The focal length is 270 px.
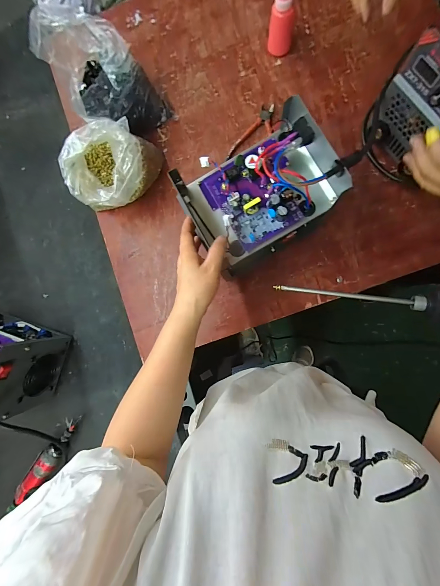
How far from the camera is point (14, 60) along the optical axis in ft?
2.29

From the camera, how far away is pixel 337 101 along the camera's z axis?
0.55m

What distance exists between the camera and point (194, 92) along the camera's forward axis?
597 millimetres

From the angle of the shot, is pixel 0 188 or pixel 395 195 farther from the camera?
pixel 0 188

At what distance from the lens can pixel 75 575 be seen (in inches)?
5.71

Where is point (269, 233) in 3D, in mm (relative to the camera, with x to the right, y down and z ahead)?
(74, -89, 414)

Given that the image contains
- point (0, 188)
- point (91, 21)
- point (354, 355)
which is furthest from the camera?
point (354, 355)

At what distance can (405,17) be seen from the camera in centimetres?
53.2

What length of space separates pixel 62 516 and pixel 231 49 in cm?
79.7

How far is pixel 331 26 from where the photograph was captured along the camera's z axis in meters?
0.57

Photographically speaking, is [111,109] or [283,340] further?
[283,340]

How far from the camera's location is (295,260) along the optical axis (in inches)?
21.28

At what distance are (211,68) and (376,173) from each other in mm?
415

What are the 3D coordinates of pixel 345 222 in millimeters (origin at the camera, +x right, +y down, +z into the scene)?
(242, -137, 530)

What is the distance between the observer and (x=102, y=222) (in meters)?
0.60

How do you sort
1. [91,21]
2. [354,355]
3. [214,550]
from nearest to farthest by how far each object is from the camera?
[214,550] → [91,21] → [354,355]

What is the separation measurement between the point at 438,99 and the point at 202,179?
1.132 feet

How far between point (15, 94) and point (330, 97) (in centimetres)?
77.8

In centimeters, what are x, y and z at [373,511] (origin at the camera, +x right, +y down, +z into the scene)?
(10.3, 14.7, 18.5)

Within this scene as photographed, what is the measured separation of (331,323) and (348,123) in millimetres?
878

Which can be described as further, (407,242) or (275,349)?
(275,349)

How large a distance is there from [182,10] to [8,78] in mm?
481

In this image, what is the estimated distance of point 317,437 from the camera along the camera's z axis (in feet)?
0.78
